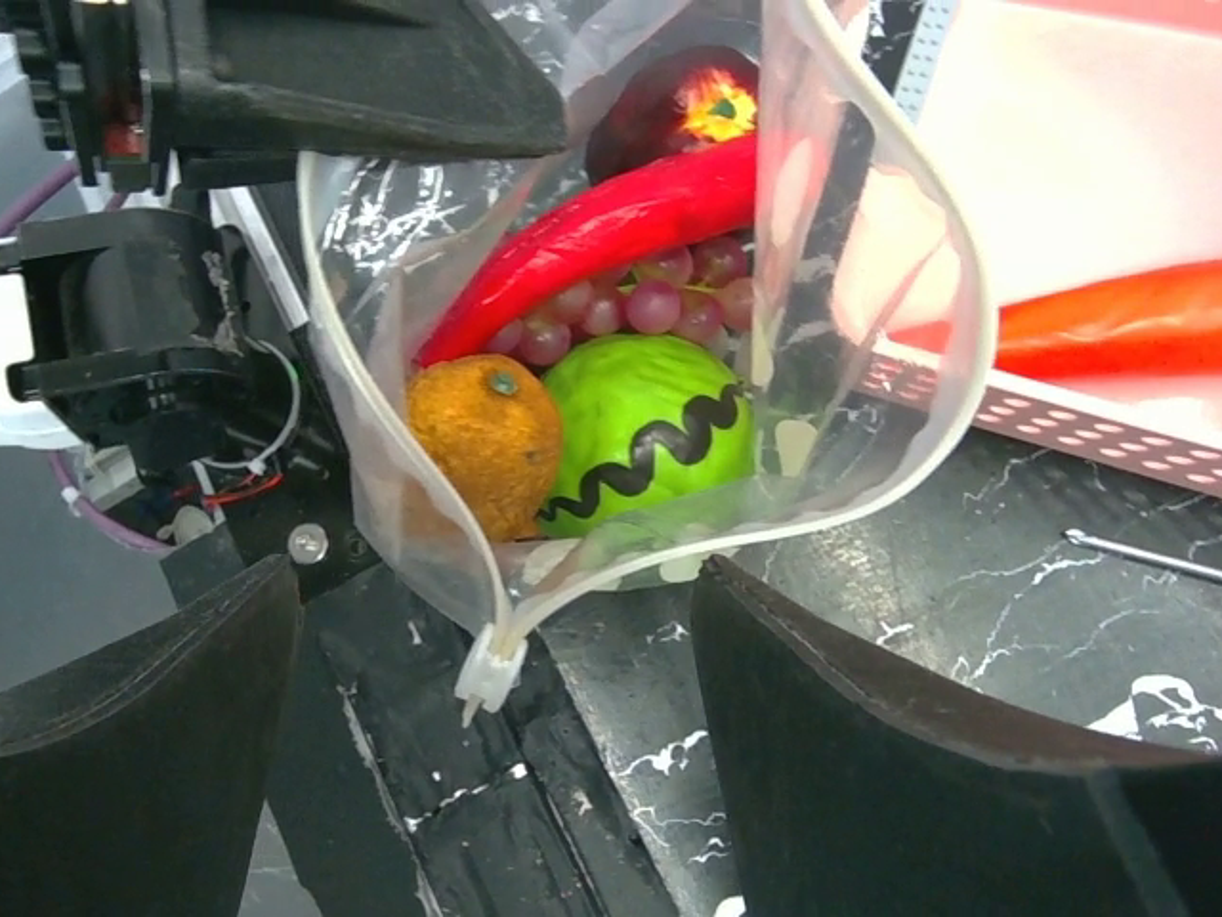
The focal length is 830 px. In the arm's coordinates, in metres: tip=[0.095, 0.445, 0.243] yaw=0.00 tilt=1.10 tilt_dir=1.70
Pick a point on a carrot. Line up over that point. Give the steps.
Carrot: pixel (1213, 316)
Going straight down, the gripper lands at: (518, 582)
Offset right in the image ≈ 0.223 m
Offset up in the image ≈ 0.100 m
Image right, in the arm's axes = (cos(yaw), sin(yaw)) = (cos(0.00), sin(0.00)) = (1.000, 0.000)
Image up, in the arm's axes = (-sin(yaw), cos(yaw)) = (0.000, 1.000)
Move = offset right × image right + offset up × image up = 0.223 × (1.000, 0.000) + 0.100 × (0.000, 1.000) = (0.223, 0.100) m
Goal = tip + move = (0.095, 0.445) + (0.223, 0.100) = (0.318, 0.545) m
Distance to move = √(0.223² + 0.100²) = 0.244 m
Lined up already (within 0.02 m)? 0.244 ≥ 0.02, so no
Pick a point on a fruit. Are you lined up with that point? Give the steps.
Fruit: pixel (482, 411)
Going straight down, the gripper lands at: (518, 582)
Offset right in the image ≈ -0.017 m
Offset up in the image ≈ 0.047 m
Image right, in the arm's axes = (cos(yaw), sin(yaw)) = (cos(0.00), sin(0.00)) = (1.000, 0.000)
Image up, in the arm's axes = (-sin(yaw), cos(yaw)) = (0.000, 1.000)
Move = offset right × image right + offset up × image up = -0.017 × (1.000, 0.000) + 0.047 × (0.000, 1.000) = (-0.017, 0.047) m
Goal = tip + move = (0.095, 0.445) + (-0.017, 0.047) = (0.078, 0.492) m
Distance to move = √((-0.017)² + 0.047²) = 0.050 m
Lined up (within 0.02 m)? 0.050 ≥ 0.02, so no
